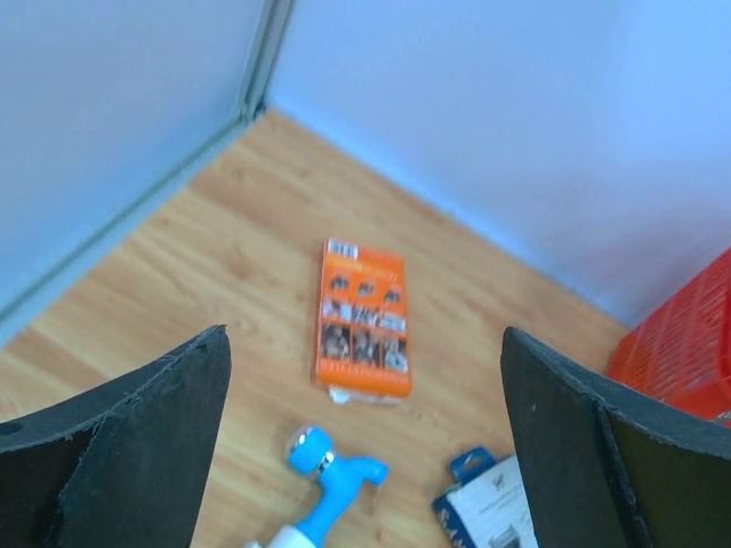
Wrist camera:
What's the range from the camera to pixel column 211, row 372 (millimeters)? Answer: 130 mm
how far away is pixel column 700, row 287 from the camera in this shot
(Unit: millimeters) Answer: 558 mm
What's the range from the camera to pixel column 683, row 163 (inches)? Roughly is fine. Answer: 24 in
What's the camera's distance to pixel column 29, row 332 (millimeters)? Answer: 398 mm
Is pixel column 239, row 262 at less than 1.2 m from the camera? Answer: yes
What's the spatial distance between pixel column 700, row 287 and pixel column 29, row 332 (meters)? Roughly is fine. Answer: 0.68 m
